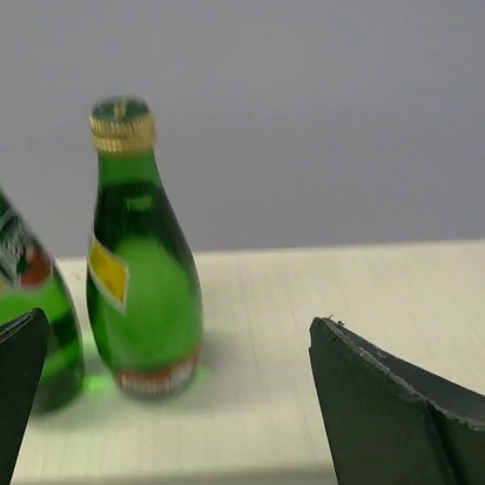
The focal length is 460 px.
For a two-finger grasp, how wide is the gold-capped green bottle at [143, 284], in centimetres? Roughly is fine. Format: JSON
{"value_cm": 5}
